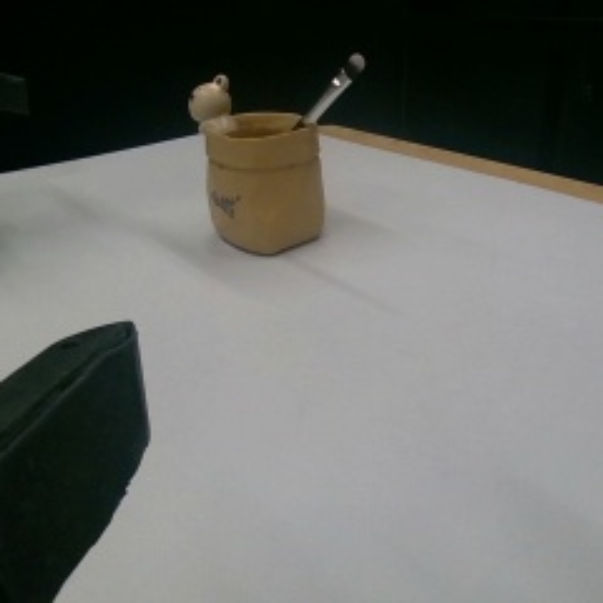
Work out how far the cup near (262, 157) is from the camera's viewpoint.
33.1 centimeters

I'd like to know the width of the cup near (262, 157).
7.5 centimeters

